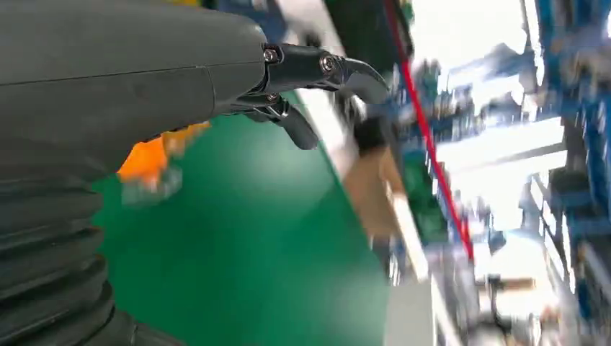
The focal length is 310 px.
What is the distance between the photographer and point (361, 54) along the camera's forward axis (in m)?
1.516

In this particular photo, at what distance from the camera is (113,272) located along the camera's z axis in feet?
0.966
